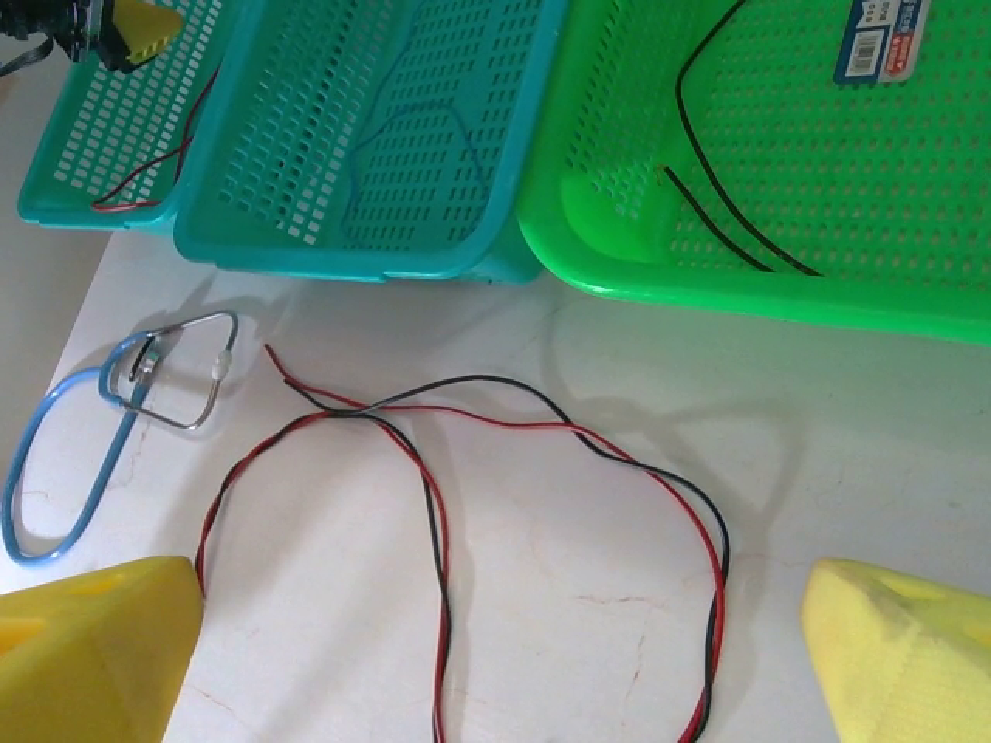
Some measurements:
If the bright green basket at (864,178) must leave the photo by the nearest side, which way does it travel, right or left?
right

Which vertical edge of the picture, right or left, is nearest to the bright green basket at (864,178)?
right

